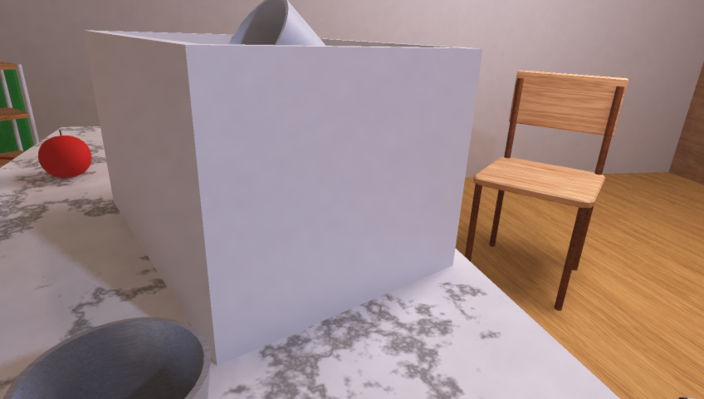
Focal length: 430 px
Prompt: I'm trying to tell which is farther from the camera, the point at (383, 38) or the point at (410, 213).
Response: The farther one is the point at (383, 38).

Prompt: What's the straight distance from the point at (211, 339) over to the point at (581, 321)?
Response: Roughly 166.0 cm in a straight line.

Prompt: Who's closer to the camera, the point at (211, 339) or the point at (581, 321)?
Response: It's the point at (211, 339).

